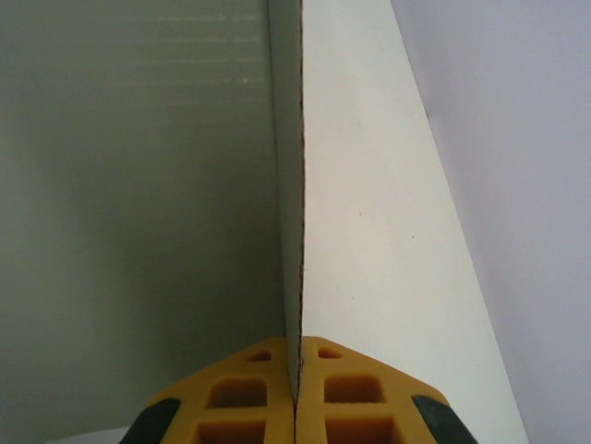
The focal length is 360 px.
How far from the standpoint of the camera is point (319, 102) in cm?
23.4

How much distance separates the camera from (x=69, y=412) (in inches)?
4.86

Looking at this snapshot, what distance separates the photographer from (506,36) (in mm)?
341

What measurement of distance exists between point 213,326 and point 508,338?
0.450 meters

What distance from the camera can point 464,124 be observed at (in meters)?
0.393

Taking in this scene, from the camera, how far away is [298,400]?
63mm

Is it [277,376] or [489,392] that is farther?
[489,392]

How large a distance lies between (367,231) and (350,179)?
4.0cm

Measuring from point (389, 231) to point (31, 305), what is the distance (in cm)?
22.9

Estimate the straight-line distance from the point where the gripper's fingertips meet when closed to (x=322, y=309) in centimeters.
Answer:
12.3

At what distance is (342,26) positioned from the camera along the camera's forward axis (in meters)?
0.264

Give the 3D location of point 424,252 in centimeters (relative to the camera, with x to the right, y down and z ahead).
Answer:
(11.5, 2.9, 32.6)

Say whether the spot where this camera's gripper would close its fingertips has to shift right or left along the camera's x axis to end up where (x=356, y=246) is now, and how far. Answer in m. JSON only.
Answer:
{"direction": "right", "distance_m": 0.040}

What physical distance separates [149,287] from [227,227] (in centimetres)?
3.9

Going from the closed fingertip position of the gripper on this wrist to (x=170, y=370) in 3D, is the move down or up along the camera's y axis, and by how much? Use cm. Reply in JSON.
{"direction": "down", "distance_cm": 2.3}

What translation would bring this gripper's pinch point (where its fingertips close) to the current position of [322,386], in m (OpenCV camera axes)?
(0.004, -0.004, -0.025)

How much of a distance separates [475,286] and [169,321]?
37.8 cm

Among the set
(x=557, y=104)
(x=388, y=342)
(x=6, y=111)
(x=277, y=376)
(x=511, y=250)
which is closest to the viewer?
(x=277, y=376)

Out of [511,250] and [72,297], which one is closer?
[72,297]

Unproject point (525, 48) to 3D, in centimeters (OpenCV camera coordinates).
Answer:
(21.4, -16.2, 33.5)

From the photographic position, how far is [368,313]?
250 mm

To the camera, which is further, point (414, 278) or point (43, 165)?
point (414, 278)

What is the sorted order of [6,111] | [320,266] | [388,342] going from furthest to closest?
[388,342], [320,266], [6,111]

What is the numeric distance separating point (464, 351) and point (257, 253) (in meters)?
0.315

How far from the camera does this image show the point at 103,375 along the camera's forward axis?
131 millimetres

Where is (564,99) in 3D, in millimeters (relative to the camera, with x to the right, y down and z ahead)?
(249, -114, 333)

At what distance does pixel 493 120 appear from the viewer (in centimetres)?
37.5
